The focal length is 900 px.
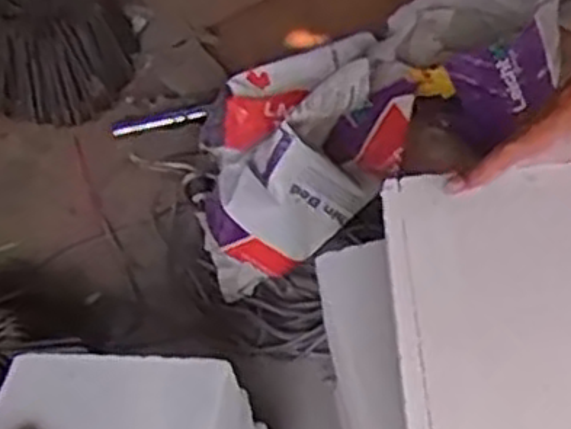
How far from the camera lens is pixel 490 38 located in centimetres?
153.6

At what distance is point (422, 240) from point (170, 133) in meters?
0.964

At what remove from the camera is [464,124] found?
1.407 m

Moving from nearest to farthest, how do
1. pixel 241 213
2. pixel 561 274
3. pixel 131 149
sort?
pixel 561 274, pixel 241 213, pixel 131 149

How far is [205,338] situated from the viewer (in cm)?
130.0

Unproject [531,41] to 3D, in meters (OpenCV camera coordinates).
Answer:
(0.390, -0.277, 1.397)

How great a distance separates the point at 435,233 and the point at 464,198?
1.50 inches

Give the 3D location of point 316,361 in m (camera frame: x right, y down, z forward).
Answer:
(0.044, 0.199, 1.250)

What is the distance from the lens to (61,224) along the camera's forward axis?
4.978ft

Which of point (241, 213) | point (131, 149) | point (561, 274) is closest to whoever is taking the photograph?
point (561, 274)

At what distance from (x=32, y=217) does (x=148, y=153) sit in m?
0.208

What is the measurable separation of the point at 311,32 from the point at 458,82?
46.3cm

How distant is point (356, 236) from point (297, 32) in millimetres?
592

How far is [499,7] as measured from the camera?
154.0 centimetres

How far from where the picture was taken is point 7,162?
5.334 ft

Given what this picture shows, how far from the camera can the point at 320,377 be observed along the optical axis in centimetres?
123.3

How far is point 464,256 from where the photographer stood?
0.680 metres

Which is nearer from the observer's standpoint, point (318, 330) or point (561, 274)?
point (561, 274)

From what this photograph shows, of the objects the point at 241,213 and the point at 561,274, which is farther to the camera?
the point at 241,213

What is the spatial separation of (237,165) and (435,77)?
14.05 inches

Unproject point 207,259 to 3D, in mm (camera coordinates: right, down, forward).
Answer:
(-109, 64, 1356)

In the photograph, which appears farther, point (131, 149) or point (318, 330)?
point (131, 149)

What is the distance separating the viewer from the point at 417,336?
646mm
